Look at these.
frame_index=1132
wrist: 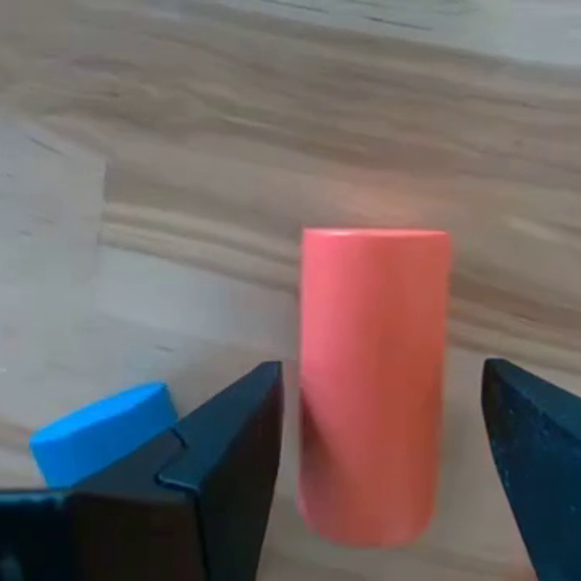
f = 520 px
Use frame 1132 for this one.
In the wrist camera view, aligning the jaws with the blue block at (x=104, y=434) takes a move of 62 millimeters to the left and 14 millimeters down.
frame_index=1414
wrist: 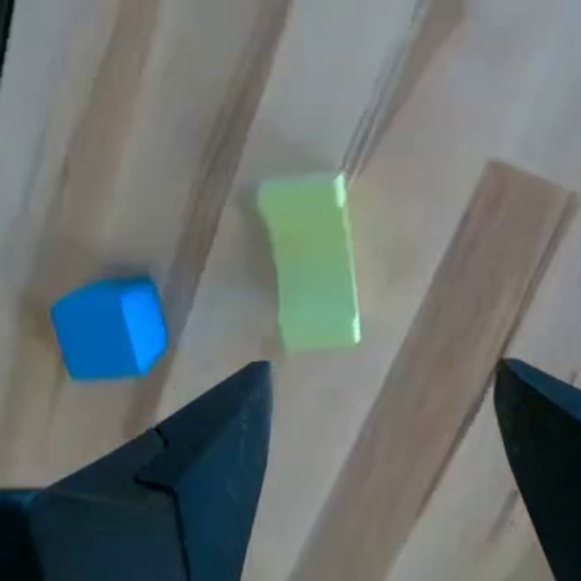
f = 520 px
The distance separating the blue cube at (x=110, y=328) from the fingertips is 125 millimeters.
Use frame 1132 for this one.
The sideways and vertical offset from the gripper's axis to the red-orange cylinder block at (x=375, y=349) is 4 millimeters to the left and 12 millimeters up.
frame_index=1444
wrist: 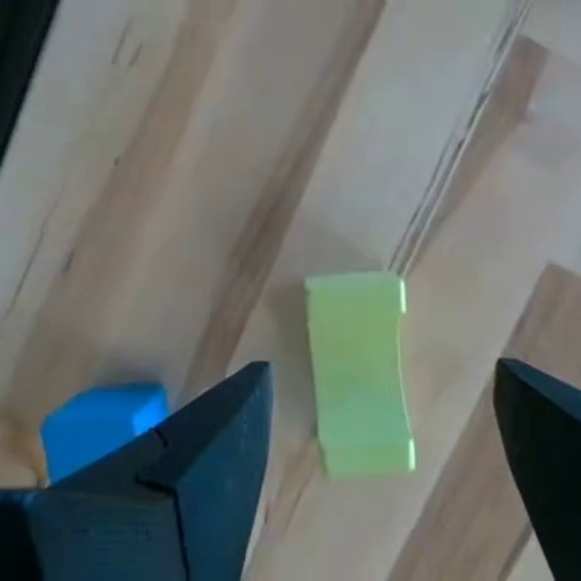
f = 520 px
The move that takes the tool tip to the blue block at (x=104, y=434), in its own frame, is 81 millimeters to the left, 39 millimeters down and 35 millimeters forward.
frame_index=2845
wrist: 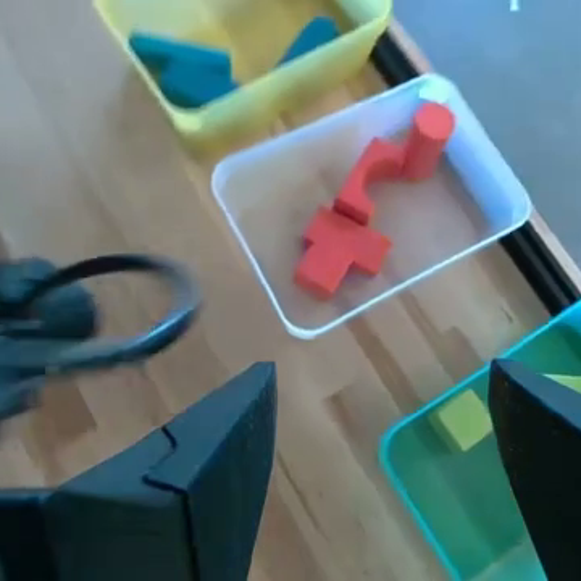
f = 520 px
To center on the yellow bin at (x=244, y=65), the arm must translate left.
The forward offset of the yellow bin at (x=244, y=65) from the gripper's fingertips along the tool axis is 372 millimeters.
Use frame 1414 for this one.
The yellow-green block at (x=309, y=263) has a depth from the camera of 189 millimeters.
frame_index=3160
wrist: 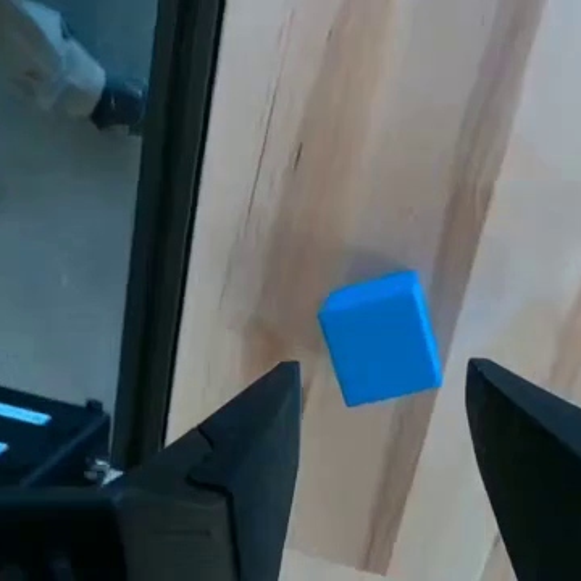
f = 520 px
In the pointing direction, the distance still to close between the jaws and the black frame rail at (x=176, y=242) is 85 millimeters.
